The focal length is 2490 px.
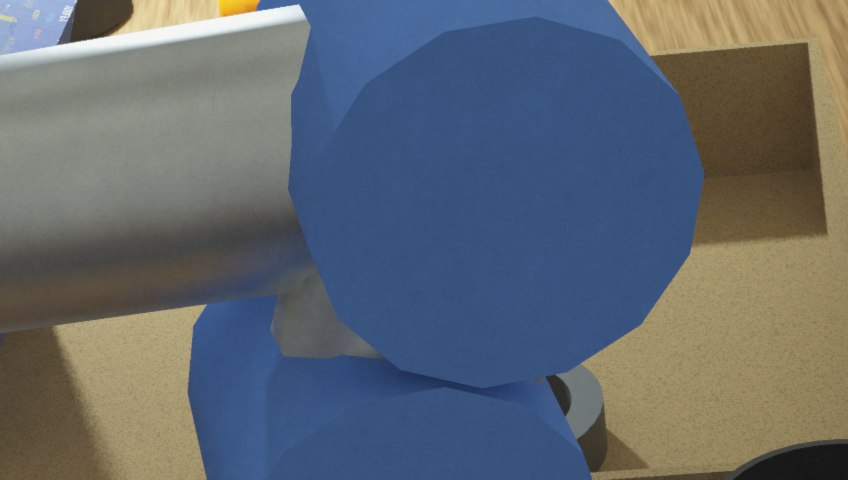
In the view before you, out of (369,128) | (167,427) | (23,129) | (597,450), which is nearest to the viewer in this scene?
(369,128)

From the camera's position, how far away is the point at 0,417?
1164 millimetres

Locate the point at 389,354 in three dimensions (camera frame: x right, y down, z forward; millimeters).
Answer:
(-9, 31, 673)

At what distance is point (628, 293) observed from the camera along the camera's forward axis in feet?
2.228

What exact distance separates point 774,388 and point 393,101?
0.506 meters

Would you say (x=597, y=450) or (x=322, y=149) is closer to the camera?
(x=322, y=149)

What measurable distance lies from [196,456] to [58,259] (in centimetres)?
41.5

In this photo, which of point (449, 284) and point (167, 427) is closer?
point (449, 284)

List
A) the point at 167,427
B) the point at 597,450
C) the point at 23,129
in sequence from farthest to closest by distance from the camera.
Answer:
1. the point at 167,427
2. the point at 597,450
3. the point at 23,129

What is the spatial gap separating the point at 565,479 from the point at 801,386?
1.398 feet

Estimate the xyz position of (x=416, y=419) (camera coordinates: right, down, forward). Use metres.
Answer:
(-0.002, 0.049, 0.683)

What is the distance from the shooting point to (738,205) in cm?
127.2

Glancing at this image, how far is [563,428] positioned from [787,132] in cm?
61.5

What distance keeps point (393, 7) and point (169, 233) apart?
9.3 centimetres

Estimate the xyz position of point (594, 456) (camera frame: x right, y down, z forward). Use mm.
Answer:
(72, 92, 1059)

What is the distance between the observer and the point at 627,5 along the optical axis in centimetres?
153.6

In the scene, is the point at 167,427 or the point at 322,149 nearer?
the point at 322,149

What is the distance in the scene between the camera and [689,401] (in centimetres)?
110.7

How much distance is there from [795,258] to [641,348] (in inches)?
4.29

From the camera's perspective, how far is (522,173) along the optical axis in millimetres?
657

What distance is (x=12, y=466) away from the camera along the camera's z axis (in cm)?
112.3

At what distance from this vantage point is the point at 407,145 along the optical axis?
647 mm

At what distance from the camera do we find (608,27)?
65.3 centimetres
